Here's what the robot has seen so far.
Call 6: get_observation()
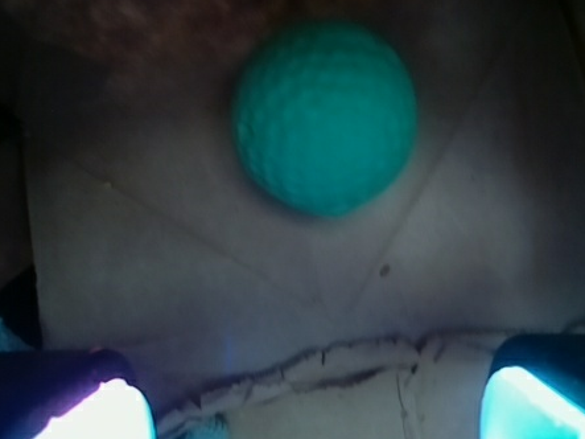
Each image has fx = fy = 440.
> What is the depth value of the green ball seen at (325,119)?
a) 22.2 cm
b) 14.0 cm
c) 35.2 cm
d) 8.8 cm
d
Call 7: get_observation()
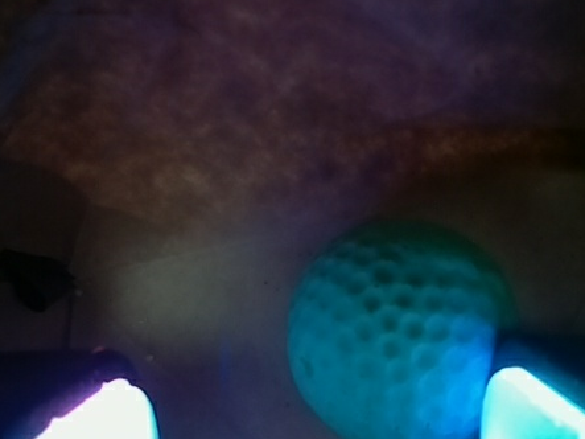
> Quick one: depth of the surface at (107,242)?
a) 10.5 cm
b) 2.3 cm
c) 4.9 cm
a
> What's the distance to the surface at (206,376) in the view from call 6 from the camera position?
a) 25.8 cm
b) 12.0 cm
b
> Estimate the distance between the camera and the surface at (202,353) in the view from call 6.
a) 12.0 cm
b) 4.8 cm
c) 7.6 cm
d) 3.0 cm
a
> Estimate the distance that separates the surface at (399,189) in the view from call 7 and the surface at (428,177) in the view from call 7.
0.7 cm
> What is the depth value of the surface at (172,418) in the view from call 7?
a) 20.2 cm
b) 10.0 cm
b
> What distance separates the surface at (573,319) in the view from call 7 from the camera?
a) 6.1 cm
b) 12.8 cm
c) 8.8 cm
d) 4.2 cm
c
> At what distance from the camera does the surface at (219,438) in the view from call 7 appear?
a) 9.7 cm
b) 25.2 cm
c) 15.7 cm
a
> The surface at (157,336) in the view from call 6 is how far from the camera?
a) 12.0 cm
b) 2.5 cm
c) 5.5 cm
a
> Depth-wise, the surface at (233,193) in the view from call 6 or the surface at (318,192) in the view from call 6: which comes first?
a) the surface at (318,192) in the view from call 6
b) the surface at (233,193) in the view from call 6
a
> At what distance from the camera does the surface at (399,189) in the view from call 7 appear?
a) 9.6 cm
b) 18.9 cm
a
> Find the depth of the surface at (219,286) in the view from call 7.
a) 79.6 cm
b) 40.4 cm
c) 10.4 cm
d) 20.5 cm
c
